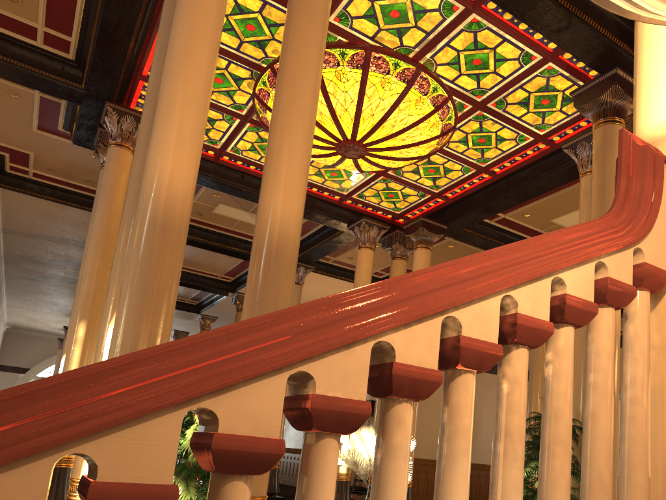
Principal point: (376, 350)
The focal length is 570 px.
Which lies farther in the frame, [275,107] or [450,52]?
[450,52]

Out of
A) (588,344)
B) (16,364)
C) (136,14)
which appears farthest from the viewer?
(16,364)

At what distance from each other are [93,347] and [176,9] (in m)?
5.08

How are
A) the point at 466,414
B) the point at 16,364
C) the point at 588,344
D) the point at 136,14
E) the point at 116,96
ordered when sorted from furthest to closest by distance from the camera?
the point at 16,364 → the point at 116,96 → the point at 136,14 → the point at 588,344 → the point at 466,414

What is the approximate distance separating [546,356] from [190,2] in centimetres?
412

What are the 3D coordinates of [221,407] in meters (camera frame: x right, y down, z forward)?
(-0.20, 0.07, 0.73)

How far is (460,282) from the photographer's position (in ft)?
3.23

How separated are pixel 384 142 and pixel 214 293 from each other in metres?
12.3

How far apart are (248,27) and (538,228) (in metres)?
7.12

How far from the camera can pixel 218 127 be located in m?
9.01

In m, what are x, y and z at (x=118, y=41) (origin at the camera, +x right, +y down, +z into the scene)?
(-3.19, -3.73, 6.83)

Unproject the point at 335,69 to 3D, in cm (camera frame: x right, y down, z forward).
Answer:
(-58, -350, 706)

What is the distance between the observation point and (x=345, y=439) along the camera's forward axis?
413 inches

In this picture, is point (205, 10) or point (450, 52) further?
point (450, 52)

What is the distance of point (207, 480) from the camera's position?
442 cm

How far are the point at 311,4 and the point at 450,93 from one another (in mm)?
3472

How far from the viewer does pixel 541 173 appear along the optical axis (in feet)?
30.1

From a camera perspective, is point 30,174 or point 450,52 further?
point 30,174

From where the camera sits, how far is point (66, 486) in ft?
24.3

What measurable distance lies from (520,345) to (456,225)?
10.6 meters

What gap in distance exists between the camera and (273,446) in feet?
2.46

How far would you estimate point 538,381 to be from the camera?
1246cm

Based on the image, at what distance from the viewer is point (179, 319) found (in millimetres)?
24298
